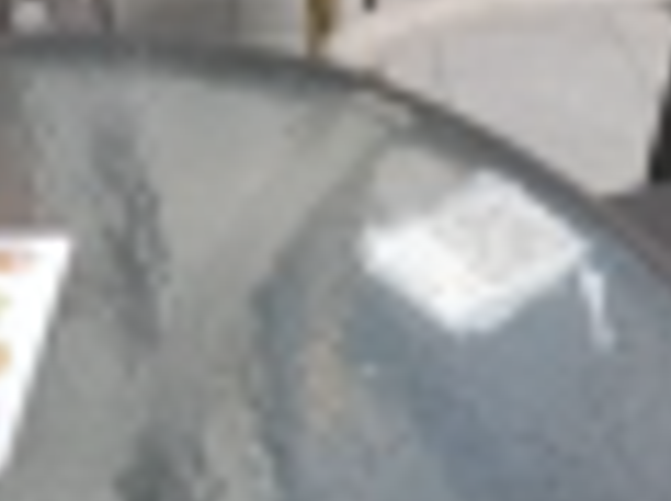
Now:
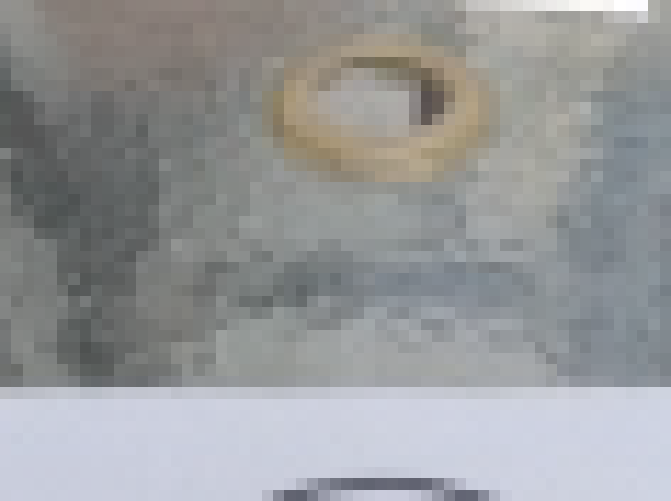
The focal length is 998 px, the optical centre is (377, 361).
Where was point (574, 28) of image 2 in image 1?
out of view
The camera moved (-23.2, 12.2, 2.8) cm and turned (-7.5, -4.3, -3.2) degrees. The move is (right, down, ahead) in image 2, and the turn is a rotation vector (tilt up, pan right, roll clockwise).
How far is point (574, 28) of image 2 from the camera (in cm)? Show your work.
Match in image 1: out of view, so can't triangulate
Depth ≈ 36.4 cm
